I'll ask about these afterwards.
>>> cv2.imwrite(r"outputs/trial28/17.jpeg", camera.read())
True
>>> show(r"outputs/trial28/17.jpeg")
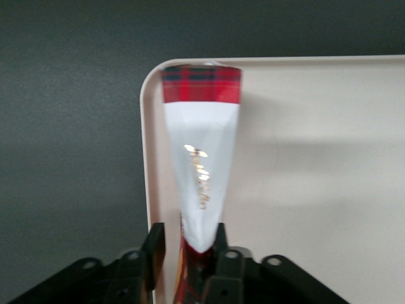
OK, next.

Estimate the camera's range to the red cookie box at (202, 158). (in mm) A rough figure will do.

136 mm.

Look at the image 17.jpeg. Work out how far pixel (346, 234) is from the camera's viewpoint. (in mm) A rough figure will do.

Depth: 245 mm.

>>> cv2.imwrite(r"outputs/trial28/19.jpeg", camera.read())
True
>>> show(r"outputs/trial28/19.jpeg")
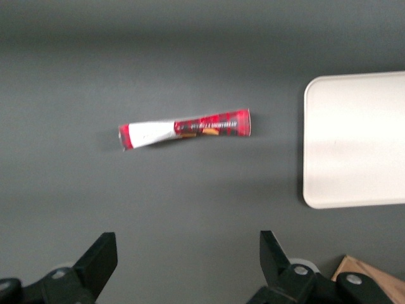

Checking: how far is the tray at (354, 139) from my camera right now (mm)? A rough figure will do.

The tray at (354, 139) sits about 494 mm away.

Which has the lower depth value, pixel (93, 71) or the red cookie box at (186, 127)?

It looks like the red cookie box at (186, 127) is nearer.

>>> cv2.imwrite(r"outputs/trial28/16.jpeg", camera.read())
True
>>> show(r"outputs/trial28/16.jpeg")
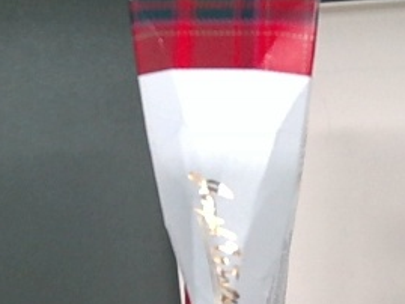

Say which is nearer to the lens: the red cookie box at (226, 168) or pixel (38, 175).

It looks like the red cookie box at (226, 168) is nearer.

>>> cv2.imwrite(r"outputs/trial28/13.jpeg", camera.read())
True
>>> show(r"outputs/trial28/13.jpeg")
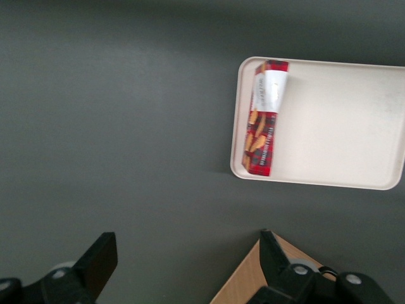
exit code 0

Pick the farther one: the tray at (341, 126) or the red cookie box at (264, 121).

I think the tray.

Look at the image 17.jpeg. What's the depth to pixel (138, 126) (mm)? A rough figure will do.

The camera is 227 mm from pixel (138, 126).

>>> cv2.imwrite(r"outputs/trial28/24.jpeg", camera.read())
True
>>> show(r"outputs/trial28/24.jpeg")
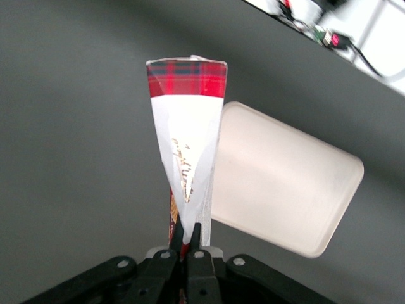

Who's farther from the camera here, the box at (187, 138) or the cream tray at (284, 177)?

Farther: the cream tray

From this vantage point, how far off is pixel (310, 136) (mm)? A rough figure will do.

About 574 mm.

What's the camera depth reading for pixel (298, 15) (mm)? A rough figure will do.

About 531 mm.

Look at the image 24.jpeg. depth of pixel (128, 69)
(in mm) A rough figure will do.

Approximately 525 mm.

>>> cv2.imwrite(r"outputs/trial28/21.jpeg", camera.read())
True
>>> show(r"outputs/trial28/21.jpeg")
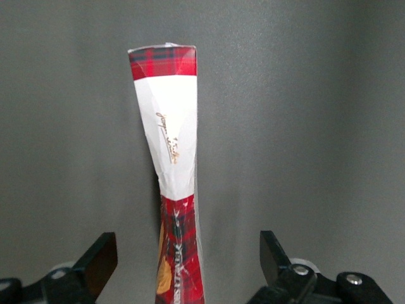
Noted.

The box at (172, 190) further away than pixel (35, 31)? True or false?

false

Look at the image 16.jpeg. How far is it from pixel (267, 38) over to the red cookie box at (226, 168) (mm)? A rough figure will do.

approx 29 mm

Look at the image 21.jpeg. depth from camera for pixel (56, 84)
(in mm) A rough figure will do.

Somewhere near 240 mm.

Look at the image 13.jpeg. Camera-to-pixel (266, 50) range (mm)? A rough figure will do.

It's roughly 520 mm from the lens.

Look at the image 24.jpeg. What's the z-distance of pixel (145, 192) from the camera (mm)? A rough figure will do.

Close to 563 mm.

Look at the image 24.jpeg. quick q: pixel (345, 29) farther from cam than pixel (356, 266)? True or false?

false

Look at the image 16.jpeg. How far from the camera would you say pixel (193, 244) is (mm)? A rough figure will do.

Around 127 mm.

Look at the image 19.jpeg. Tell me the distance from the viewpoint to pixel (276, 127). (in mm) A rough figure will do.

Approximately 492 mm.

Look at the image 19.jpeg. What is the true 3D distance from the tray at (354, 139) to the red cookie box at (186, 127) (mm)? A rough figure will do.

Around 351 mm, point to point.

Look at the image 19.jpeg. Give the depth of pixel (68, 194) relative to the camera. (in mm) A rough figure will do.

I'd estimate 520 mm.

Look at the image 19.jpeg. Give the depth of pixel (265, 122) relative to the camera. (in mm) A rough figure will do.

Maybe 490 mm.

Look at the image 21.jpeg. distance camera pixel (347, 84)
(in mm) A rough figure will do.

Depth: 252 mm.

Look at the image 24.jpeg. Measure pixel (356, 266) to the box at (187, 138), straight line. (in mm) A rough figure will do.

~709 mm

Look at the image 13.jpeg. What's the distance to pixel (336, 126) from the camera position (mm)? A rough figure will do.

It's roughly 537 mm from the lens.

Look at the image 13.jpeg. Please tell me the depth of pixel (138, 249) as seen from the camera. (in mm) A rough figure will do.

It's about 613 mm away.

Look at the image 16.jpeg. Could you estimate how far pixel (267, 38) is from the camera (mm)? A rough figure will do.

Estimated at 129 mm.

